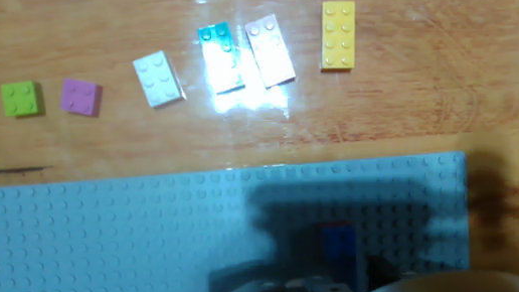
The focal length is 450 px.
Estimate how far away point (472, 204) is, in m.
0.245
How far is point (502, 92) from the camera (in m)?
0.241
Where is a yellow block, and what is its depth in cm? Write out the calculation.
Location: (338, 10)
Opposite edges: (338, 1), (338, 67)
Span in the image = 67 − 1 = 66 px
Physical span ≈ 3.2 cm
Distance from the camera = focal length × physical span / span in the image = 450 × 3.2 / 66 = 21.8 cm
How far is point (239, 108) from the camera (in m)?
0.239
